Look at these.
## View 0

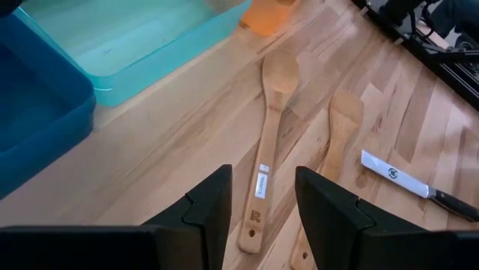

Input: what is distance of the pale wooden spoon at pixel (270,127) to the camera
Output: 327 millimetres
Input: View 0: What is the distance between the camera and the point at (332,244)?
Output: 70 millimetres
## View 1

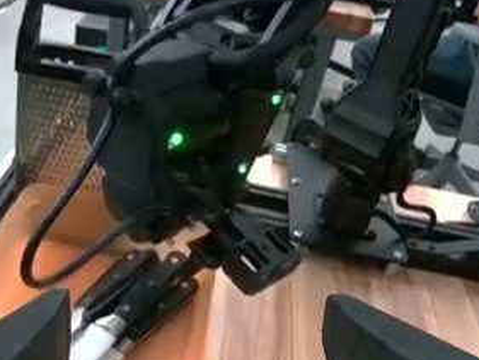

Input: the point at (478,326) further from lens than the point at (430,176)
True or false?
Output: False
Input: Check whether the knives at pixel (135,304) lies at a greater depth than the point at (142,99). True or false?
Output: True
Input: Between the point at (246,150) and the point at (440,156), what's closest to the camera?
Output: The point at (246,150)
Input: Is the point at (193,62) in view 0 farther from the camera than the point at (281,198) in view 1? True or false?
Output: False
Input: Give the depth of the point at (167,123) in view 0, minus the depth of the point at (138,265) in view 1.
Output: -224 millimetres
